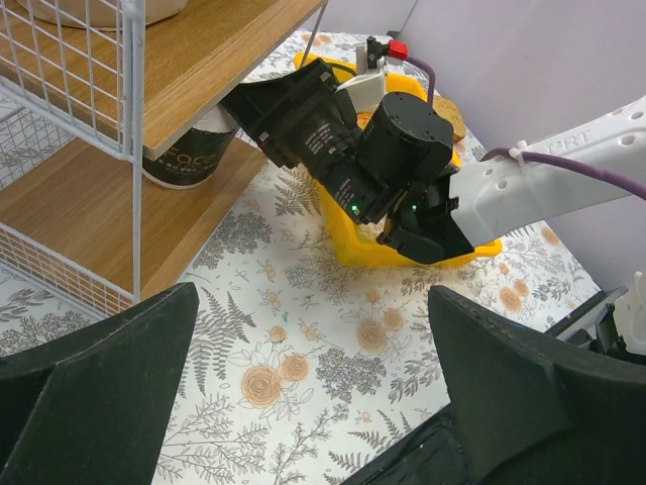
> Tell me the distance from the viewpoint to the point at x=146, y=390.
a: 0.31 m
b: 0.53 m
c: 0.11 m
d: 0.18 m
c
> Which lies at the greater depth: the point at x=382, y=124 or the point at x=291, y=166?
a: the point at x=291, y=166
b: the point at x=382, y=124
a
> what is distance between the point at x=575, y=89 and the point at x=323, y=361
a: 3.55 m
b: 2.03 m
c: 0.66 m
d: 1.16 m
c
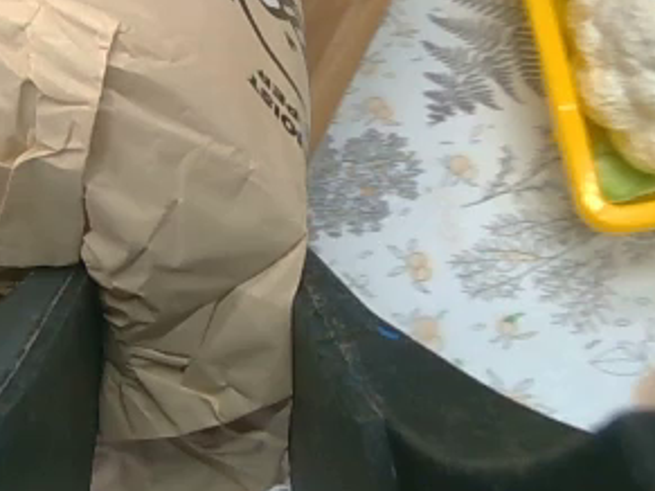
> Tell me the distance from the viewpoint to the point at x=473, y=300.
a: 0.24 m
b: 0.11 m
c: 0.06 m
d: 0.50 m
d
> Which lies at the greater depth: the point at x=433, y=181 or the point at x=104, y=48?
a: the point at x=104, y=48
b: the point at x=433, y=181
b
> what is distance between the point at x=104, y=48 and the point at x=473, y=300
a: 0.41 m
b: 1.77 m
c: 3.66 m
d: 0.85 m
a
